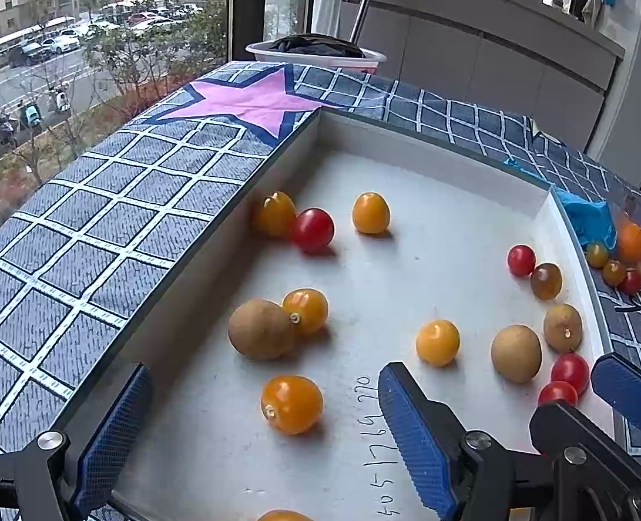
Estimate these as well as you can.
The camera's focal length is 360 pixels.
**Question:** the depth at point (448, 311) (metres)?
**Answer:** 0.179 metres.

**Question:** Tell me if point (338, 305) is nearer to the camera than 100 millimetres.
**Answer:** No

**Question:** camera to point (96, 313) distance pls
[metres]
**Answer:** Looks like 0.145 metres.

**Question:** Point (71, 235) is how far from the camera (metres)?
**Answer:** It's 0.177 metres away.

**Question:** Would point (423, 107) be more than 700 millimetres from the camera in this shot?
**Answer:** No

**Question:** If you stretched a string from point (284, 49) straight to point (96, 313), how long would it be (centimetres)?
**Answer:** Somewhere around 88.5 centimetres.

